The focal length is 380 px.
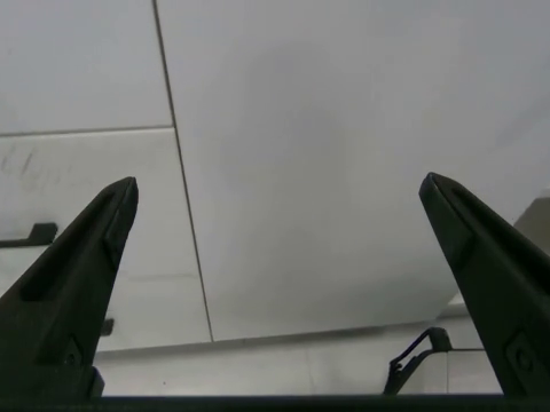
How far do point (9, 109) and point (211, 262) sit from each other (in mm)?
254

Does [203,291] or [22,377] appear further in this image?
[203,291]

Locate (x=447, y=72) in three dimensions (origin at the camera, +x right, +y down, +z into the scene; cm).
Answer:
(13.4, -10.4, 30.0)

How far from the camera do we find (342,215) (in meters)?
0.41

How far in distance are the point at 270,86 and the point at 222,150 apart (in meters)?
0.07

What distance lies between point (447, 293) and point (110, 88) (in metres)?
0.54

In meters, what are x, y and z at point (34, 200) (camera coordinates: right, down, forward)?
(-0.227, -0.005, 0.339)

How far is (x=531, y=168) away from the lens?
1.310 feet

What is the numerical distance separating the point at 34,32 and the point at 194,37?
103 millimetres

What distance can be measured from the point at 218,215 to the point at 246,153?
0.09m

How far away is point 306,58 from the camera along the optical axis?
0.27 meters

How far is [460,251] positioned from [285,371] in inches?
25.14

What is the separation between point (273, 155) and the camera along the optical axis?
33.6 cm

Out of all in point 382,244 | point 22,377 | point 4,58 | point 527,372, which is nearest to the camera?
point 22,377

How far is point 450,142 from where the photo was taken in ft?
1.17

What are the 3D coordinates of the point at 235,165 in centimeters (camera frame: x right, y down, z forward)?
(-3.7, -3.7, 33.9)

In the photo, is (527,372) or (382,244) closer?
(527,372)

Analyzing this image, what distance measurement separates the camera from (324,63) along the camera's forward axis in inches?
11.00

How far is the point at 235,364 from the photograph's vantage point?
67.7cm

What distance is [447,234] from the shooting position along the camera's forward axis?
11.7 centimetres

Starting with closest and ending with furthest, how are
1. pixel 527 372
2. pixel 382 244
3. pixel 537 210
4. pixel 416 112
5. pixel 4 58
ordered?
pixel 527 372, pixel 4 58, pixel 416 112, pixel 382 244, pixel 537 210

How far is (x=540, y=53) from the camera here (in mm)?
299

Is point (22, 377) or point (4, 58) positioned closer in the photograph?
point (22, 377)
